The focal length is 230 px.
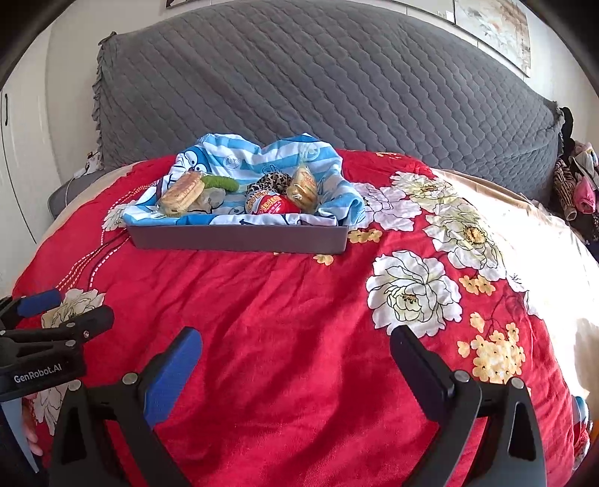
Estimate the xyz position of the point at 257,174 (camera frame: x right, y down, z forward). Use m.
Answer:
(-0.075, -0.164, 0.407)

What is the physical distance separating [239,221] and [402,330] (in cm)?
20.2

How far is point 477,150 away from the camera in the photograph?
0.555 m

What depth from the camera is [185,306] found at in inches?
7.88

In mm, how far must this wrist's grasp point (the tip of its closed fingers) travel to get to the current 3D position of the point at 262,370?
60

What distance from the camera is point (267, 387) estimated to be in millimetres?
146

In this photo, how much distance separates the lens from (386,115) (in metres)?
0.545

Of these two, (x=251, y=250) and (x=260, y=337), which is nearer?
(x=260, y=337)

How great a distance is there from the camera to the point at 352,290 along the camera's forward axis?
211mm

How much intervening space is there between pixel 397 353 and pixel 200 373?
0.481 ft

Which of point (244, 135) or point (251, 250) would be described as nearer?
point (251, 250)

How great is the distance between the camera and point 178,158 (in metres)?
0.363

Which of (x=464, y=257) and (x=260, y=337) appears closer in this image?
(x=260, y=337)

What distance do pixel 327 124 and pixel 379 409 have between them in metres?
0.666

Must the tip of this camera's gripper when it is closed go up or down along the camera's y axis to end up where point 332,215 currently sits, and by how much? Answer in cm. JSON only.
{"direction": "up", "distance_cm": 8.3}

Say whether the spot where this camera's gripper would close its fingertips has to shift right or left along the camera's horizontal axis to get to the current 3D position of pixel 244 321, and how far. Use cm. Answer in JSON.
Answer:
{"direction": "left", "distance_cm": 4.7}

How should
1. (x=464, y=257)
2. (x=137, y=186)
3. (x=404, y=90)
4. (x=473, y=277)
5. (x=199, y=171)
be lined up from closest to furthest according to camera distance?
(x=473, y=277) → (x=464, y=257) → (x=199, y=171) → (x=137, y=186) → (x=404, y=90)

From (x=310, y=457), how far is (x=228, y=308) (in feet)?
0.475

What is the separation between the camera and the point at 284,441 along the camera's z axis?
115mm

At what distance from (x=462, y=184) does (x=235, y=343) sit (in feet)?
2.143

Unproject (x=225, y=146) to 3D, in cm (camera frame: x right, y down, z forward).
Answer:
(-13.7, -21.8, 38.1)

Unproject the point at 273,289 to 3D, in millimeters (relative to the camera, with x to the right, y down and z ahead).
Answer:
(-23, 27, 218)

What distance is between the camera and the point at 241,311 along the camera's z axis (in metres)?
0.196

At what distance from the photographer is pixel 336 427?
124 millimetres

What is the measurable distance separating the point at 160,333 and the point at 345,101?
683mm

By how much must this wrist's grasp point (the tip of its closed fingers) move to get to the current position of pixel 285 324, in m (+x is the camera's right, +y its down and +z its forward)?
(-0.011, 0.016, 0.060)

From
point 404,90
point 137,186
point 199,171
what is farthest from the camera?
point 404,90
